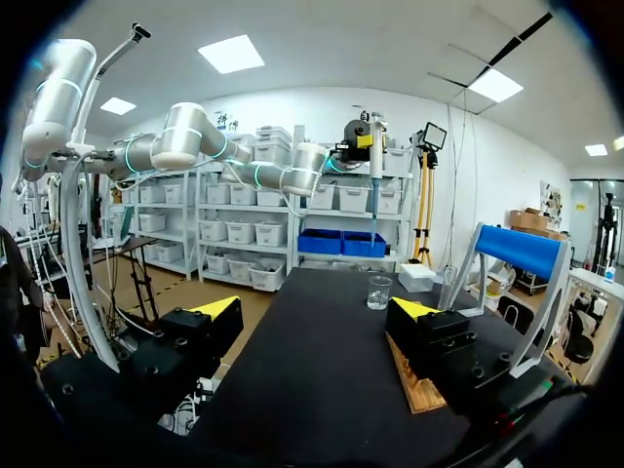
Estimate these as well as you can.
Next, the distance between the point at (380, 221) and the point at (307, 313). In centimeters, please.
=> It's about 212.8 cm.
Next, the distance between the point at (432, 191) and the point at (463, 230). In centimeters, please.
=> It's about 94.8 cm.
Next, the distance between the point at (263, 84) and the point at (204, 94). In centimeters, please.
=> It's about 97.3 cm.
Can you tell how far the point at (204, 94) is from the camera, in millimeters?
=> The point at (204, 94) sits about 2274 mm away.
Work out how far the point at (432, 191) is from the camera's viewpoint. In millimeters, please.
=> Its depth is about 2007 mm.
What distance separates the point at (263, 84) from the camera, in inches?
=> About 88.5 in from the camera.
